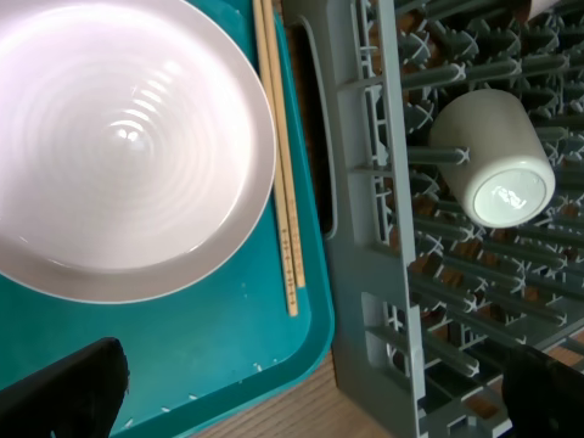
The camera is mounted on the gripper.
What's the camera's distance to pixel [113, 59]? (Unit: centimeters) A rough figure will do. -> About 24 centimeters.
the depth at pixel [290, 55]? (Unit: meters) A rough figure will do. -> About 0.29 meters.
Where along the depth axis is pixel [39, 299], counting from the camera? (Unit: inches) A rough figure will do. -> About 10 inches.
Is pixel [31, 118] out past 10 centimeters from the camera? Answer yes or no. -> Yes.
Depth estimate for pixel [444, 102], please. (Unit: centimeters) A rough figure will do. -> About 31 centimeters.
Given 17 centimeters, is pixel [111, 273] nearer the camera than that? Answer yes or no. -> No.
